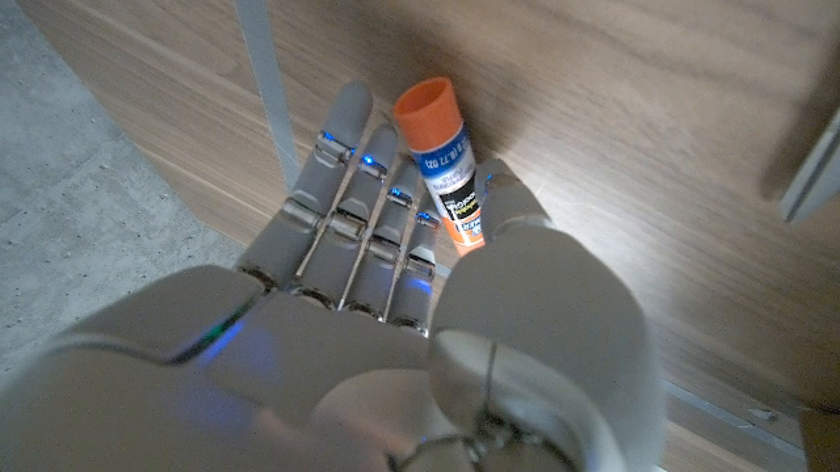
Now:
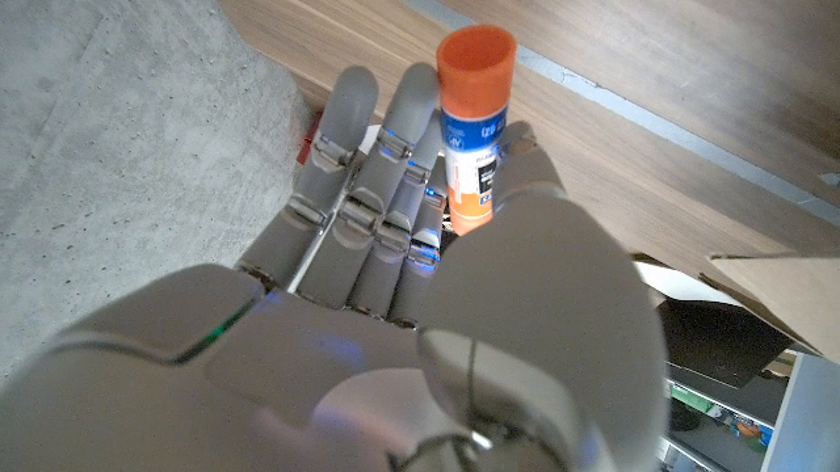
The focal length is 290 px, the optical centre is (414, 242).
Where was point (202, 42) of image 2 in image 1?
[145, 221]
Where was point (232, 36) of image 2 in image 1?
[184, 213]
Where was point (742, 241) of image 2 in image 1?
[699, 447]
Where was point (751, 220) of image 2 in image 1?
[701, 432]
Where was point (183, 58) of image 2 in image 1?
[115, 237]
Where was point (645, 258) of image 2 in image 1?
hidden
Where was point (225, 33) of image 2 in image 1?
[175, 211]
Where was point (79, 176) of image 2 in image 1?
out of view
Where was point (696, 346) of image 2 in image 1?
out of view
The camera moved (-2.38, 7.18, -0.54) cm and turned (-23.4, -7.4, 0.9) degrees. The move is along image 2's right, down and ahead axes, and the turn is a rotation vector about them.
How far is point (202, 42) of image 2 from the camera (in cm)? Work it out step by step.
Same point in image 1: (145, 221)
Lens distortion: small, but non-square pixels can throw off triangulation
Estimated depth ≈ 40.8 cm
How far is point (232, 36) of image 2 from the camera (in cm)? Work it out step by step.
Same point in image 1: (184, 213)
Lens distortion: small, but non-square pixels can throw off triangulation
Estimated depth ≈ 45.3 cm
